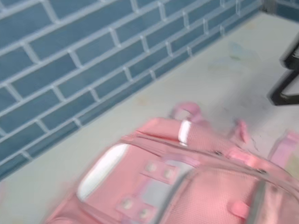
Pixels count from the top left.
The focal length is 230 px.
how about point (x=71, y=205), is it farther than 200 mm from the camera yes
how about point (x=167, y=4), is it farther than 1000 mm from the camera no
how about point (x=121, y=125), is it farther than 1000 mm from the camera no
